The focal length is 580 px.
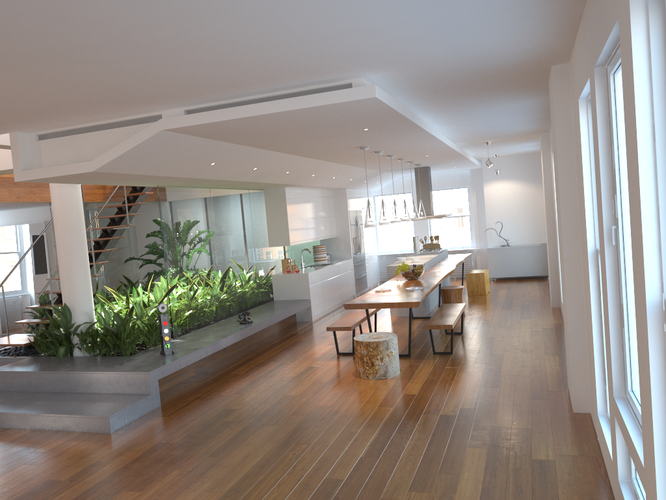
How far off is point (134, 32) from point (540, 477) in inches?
135

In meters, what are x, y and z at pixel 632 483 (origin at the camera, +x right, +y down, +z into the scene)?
(1.53, 1.19, 2.95)

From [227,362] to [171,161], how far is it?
2.82m

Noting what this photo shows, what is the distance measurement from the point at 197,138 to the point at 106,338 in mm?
2636

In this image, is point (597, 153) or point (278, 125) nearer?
point (597, 153)

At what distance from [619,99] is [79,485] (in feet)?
13.4

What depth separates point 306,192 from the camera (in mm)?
10531

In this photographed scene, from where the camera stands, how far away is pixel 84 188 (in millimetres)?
9035

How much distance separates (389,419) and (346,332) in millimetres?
3727

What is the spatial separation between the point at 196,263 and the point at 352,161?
2.89m

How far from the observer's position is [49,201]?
8.35m

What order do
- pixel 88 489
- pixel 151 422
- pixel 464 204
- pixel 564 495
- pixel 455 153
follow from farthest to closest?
pixel 464 204
pixel 455 153
pixel 151 422
pixel 88 489
pixel 564 495

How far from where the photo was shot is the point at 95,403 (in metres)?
5.40

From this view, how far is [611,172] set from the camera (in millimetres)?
2903

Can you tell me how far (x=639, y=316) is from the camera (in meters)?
2.07

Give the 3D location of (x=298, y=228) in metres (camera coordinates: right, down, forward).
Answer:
(-0.61, -0.37, 10.05)

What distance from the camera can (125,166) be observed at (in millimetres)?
5185

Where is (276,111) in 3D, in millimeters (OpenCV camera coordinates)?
(-425, -1045, 4360)

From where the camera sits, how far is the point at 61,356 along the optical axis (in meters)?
6.31

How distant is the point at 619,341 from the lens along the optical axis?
2955mm

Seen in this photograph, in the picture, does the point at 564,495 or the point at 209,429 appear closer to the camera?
the point at 564,495

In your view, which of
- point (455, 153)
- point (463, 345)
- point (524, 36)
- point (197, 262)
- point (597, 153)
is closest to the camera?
point (597, 153)
